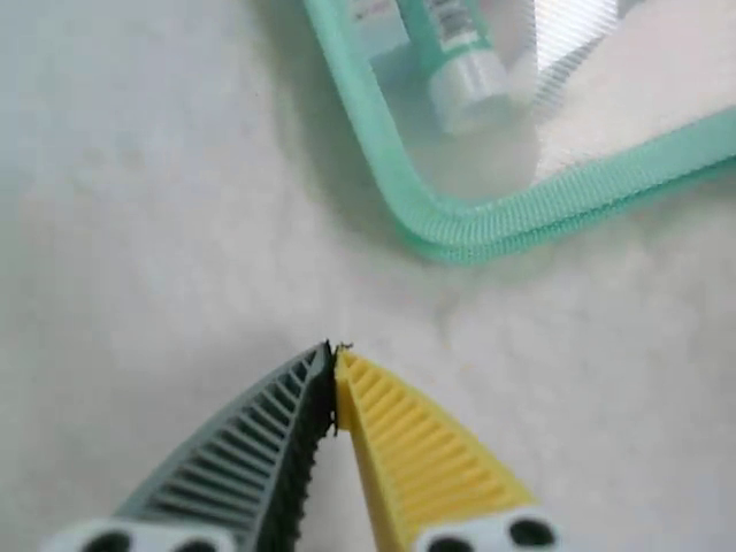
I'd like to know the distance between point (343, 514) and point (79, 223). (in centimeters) 11.4
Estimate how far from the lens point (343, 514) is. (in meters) 0.138
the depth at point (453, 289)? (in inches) 5.8
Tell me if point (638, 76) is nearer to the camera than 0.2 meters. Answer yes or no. Yes.
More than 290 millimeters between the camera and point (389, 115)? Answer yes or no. No.
